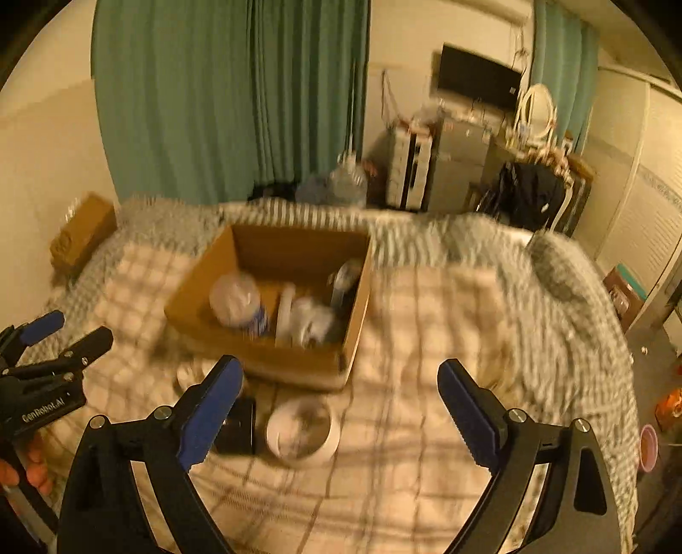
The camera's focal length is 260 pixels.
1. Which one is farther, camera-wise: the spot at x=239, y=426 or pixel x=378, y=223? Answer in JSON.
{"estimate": "pixel x=378, y=223"}
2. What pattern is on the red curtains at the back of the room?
The curtains are green, with no clear pattern.
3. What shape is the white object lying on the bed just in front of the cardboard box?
Round, like a ring.
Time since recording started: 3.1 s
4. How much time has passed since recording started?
3.1 s
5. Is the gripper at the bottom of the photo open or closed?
The gripper is open, with its two jaws spread wide apart.
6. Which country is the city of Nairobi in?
Nairobi is in Kenya.
